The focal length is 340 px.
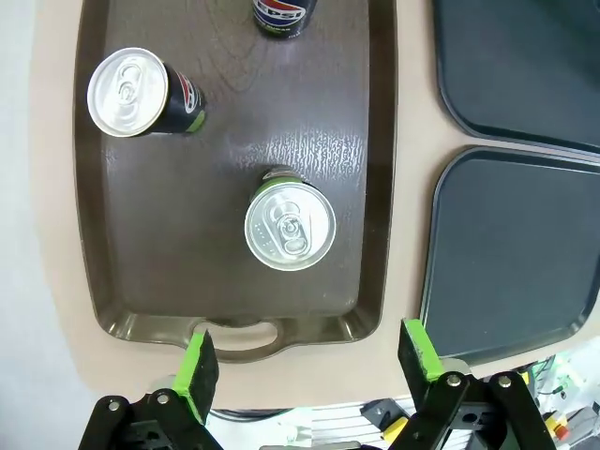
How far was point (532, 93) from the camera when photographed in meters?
0.298

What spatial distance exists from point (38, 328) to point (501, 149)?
1.900 ft

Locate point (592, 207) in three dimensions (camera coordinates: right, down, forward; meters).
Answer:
(0.405, -0.030, 0.345)

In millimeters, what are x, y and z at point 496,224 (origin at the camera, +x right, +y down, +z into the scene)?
(217, -5, 334)

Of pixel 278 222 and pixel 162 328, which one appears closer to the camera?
pixel 278 222

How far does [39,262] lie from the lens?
301 mm

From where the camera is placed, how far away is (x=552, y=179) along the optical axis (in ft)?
1.075

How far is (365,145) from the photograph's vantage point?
0.300m

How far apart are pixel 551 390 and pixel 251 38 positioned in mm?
936

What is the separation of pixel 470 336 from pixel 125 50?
441 mm

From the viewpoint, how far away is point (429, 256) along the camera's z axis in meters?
0.332

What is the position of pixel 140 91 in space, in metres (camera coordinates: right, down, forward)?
(-0.088, -0.076, 0.163)

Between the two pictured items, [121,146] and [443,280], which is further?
[443,280]

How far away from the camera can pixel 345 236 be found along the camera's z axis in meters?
0.320

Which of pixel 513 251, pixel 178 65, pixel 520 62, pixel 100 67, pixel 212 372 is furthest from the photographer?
pixel 513 251

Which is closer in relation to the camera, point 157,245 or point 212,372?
point 212,372

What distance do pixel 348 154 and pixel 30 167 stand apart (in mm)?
328

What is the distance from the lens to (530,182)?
12.82 inches

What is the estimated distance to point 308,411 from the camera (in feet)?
1.809

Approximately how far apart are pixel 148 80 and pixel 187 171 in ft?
0.439

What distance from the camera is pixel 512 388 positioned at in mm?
92

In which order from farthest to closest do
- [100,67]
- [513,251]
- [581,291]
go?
[581,291]
[513,251]
[100,67]

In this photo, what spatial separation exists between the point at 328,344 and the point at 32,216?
346 mm
